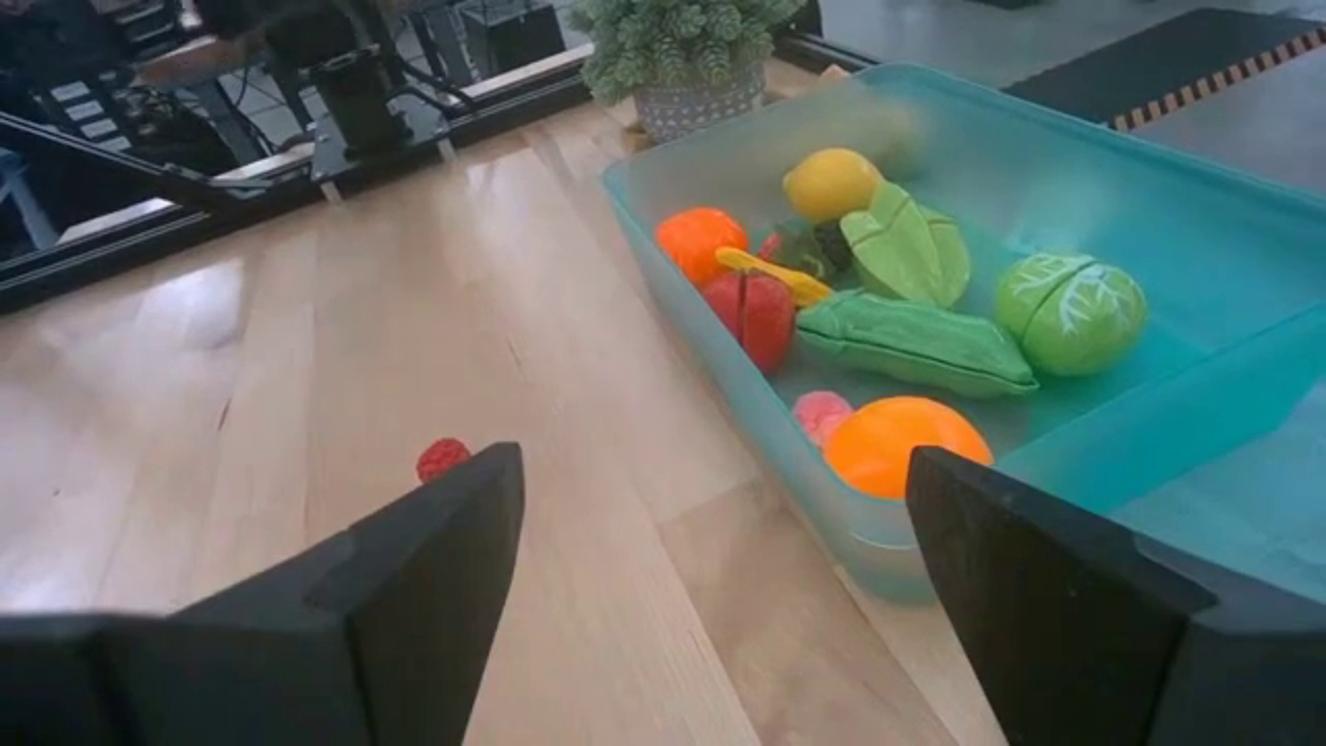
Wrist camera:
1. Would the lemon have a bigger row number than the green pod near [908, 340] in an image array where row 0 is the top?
No.
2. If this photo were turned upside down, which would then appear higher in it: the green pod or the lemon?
The green pod.
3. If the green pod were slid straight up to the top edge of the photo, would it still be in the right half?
Yes.
